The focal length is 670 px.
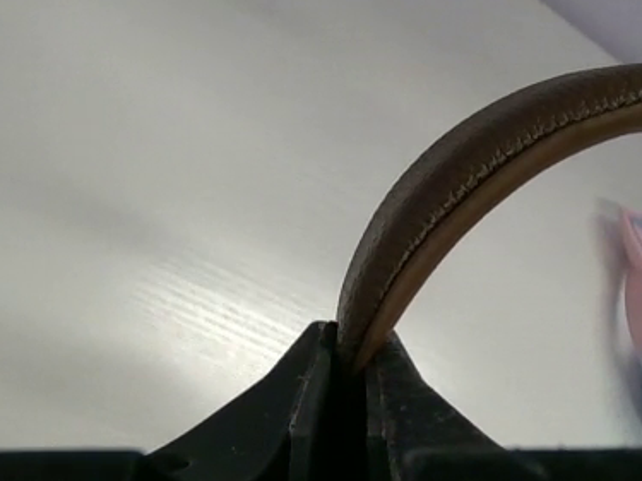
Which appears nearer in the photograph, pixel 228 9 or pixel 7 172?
pixel 7 172

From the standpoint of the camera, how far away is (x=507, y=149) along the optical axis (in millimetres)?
119

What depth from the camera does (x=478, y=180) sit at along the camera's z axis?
0.12 meters

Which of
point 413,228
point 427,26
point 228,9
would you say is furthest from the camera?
point 427,26

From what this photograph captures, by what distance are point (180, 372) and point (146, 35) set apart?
0.19 meters

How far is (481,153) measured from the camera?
0.392ft

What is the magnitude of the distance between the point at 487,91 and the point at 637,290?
0.19 meters

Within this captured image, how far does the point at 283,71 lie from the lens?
1.371 feet

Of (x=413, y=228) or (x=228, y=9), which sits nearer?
(x=413, y=228)

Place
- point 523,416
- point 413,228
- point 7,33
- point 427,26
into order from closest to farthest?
point 413,228, point 7,33, point 523,416, point 427,26

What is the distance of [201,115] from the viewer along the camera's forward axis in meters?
0.39

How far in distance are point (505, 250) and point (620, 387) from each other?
5.67 inches

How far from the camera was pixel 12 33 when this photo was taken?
35.3cm

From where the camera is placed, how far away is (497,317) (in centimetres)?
44.9

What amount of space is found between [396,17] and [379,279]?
38.5 centimetres

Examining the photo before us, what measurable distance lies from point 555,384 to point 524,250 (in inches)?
3.84

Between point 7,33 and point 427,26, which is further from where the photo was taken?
point 427,26

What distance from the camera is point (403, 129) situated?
1.471ft

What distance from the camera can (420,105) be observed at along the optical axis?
0.46m

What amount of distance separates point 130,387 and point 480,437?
285mm

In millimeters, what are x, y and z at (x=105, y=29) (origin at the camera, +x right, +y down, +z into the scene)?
(-115, -113, 374)

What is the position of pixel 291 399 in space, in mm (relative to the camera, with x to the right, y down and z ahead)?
(-4, 23, 98)

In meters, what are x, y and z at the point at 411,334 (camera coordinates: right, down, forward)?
(0.057, 0.059, 0.416)
